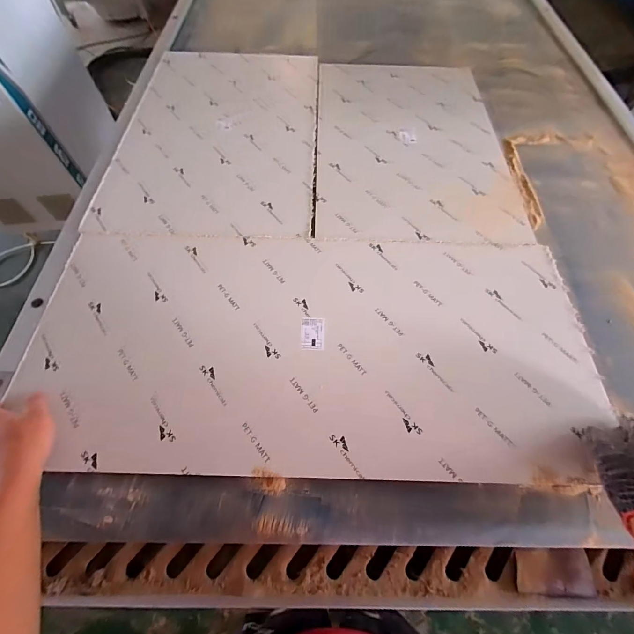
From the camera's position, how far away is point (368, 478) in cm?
45.4

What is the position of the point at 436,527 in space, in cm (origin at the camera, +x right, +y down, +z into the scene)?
(16.5, 29.1, 44.2)

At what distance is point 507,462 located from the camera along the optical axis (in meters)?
0.46

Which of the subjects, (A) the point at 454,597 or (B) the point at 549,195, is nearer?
(A) the point at 454,597

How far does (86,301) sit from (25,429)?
243mm

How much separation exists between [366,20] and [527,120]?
0.73 metres

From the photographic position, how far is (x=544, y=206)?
74.8cm

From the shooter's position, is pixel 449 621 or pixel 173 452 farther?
pixel 449 621

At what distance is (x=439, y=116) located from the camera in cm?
88.1

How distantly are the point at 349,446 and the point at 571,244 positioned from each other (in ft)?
2.16

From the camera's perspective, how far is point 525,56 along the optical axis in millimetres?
1119

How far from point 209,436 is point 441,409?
1.175ft

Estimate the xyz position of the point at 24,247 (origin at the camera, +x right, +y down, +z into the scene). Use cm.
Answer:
(-176.4, -41.6, 191.6)

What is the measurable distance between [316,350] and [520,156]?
790 mm

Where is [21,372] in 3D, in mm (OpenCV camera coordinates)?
(-485, 90, 522)

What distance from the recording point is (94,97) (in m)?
2.06

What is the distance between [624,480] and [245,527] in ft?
1.59

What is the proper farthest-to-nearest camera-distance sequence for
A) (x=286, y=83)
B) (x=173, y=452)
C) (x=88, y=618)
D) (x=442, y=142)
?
(x=88, y=618)
(x=286, y=83)
(x=442, y=142)
(x=173, y=452)

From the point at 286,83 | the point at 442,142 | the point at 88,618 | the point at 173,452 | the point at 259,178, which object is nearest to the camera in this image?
the point at 173,452

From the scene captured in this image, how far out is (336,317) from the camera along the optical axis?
1.868 ft

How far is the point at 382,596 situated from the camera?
515mm

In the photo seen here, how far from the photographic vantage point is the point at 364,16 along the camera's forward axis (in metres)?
1.20

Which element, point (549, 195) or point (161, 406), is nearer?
point (161, 406)
